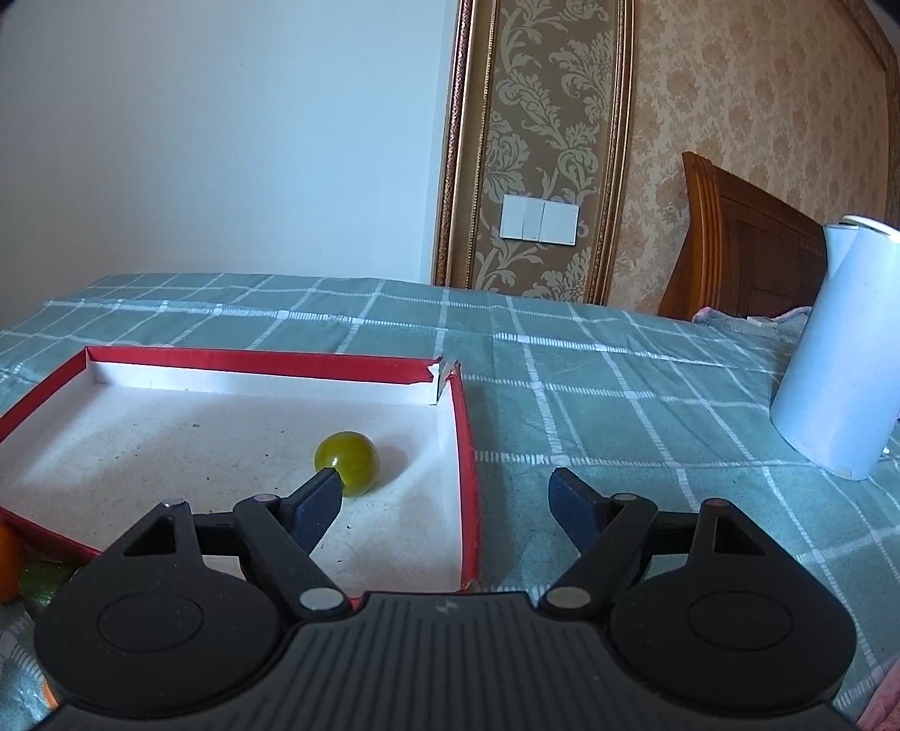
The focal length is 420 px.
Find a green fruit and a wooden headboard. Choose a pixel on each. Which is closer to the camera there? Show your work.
Green fruit: pixel (352, 459), depth ~ 20.5 cm
Wooden headboard: pixel (743, 242), depth ~ 89.7 cm
Comparison: 20.5 < 89.7
Closer: green fruit
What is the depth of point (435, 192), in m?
0.753
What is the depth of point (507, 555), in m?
0.193
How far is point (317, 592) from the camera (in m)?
0.057
